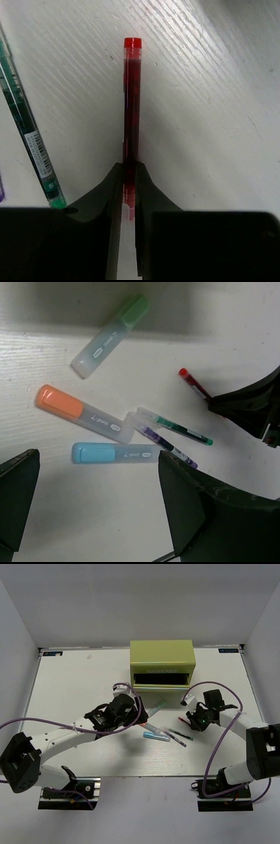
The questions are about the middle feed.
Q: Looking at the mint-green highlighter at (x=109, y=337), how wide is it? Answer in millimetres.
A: 25 mm
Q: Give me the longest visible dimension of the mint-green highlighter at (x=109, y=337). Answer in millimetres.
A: 117 mm
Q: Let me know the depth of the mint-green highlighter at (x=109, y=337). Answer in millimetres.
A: 254 mm
